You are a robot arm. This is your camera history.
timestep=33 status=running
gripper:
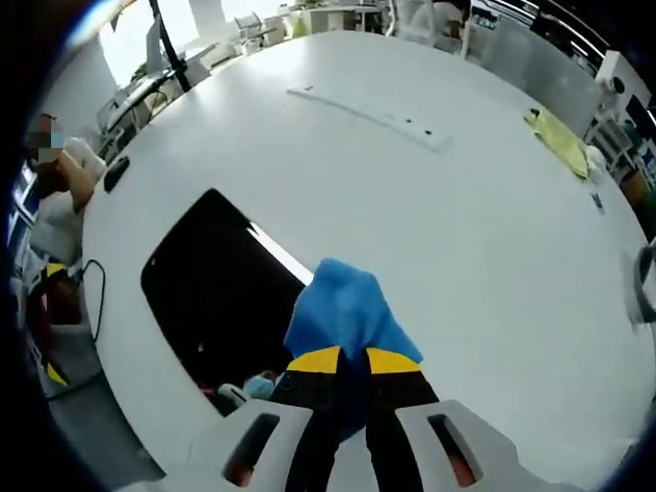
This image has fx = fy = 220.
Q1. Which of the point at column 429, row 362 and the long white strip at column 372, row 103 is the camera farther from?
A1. The long white strip at column 372, row 103

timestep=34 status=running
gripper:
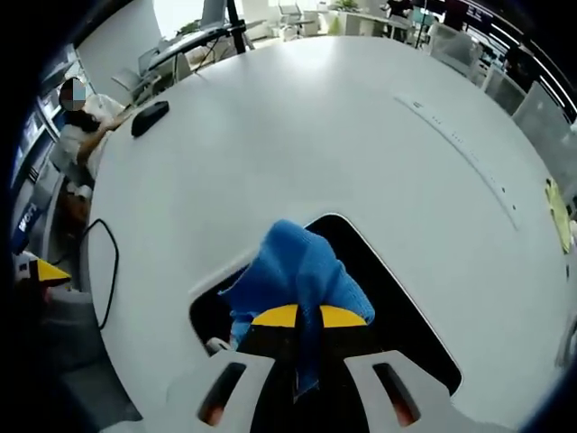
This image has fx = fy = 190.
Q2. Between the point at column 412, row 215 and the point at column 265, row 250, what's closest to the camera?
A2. The point at column 265, row 250

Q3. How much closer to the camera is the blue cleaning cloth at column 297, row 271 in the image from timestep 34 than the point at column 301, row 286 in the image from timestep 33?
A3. 0.066 m

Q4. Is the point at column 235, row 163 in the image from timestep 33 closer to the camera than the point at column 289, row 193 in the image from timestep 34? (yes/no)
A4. No

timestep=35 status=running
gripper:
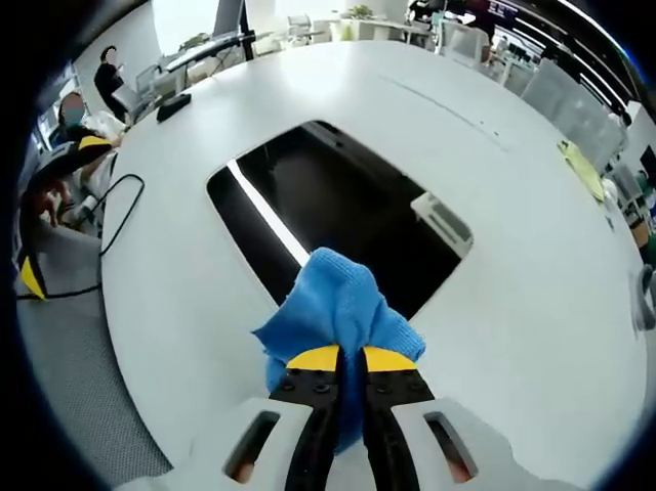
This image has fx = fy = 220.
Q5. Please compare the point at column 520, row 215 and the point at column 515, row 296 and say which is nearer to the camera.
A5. The point at column 515, row 296

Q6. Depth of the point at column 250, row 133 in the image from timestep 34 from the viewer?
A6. 0.210 m

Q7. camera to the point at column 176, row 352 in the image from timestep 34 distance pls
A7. 0.115 m

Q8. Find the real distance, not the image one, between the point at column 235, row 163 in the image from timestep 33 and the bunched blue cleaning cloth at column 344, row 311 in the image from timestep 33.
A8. 0.250 m

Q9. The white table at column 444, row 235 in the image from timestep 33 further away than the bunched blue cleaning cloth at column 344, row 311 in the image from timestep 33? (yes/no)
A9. Yes

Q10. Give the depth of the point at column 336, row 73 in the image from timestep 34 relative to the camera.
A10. 0.278 m

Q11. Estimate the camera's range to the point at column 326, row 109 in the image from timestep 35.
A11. 0.258 m

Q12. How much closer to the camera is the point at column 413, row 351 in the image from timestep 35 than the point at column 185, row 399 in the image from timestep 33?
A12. 0.041 m

